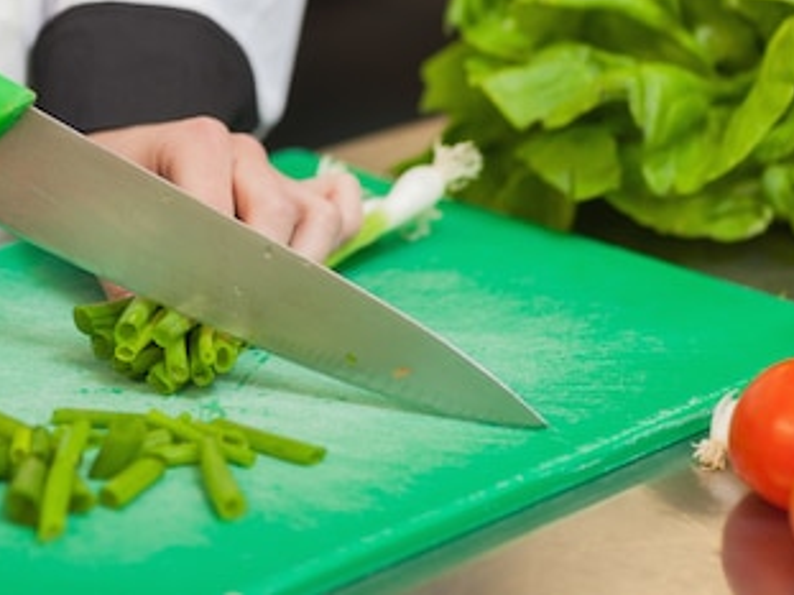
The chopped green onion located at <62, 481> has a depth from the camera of 116 cm.
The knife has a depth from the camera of 128 cm.
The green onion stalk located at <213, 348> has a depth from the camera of 126 cm.
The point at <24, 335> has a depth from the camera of 132 cm.
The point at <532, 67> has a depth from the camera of 143 cm.
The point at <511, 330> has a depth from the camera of 132 cm.
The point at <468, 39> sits 148 cm from the camera.
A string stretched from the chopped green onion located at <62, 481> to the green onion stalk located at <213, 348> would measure 12 cm.
